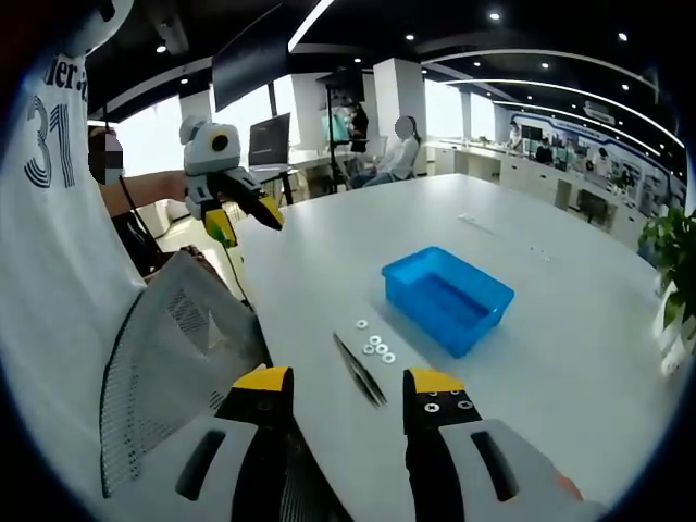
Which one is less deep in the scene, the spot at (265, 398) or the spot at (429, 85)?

spot at (265, 398)

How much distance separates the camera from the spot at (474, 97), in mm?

3907

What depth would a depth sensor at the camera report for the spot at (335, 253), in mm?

484

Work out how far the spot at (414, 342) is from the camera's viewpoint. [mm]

279

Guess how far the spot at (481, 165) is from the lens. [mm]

2680

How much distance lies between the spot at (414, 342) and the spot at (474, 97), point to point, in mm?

6333

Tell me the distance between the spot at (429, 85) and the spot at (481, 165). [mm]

2446

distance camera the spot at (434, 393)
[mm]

81

